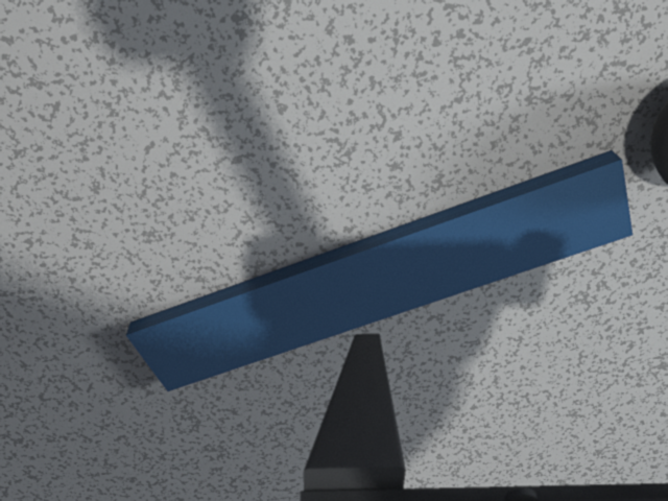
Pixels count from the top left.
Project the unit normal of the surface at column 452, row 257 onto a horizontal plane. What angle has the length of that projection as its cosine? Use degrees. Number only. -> 90
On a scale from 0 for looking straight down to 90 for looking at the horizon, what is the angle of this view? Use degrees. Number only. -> 32
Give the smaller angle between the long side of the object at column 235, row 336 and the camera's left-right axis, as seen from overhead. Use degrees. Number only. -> 21
